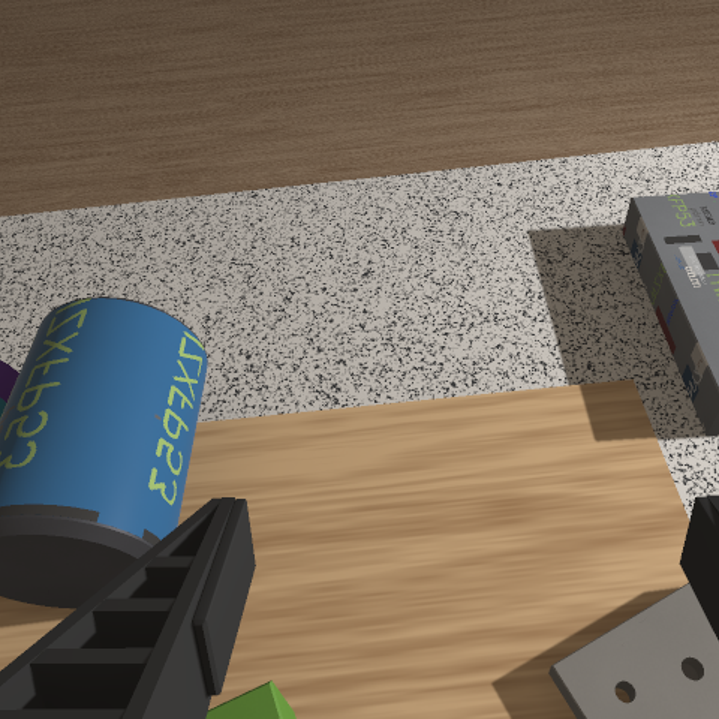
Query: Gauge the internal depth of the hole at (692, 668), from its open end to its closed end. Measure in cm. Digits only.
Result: 0.8
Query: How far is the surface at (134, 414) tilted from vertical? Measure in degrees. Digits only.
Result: 47
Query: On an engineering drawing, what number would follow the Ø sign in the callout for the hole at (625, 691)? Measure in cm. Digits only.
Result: 0.7
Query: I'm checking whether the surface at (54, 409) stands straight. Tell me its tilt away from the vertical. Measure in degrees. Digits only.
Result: 89
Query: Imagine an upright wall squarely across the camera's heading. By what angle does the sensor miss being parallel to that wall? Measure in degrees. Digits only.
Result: 49
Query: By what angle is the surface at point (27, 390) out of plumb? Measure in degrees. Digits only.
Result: 65
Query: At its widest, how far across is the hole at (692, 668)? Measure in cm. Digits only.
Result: 0.8
